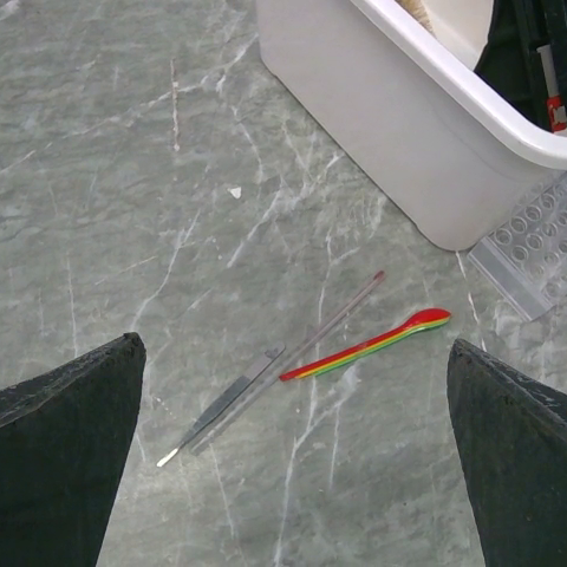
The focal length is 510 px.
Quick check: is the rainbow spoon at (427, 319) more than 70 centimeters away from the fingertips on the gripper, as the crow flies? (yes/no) no
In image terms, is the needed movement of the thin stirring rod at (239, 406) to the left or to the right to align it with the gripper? right
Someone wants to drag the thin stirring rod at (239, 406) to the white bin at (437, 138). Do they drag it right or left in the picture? right
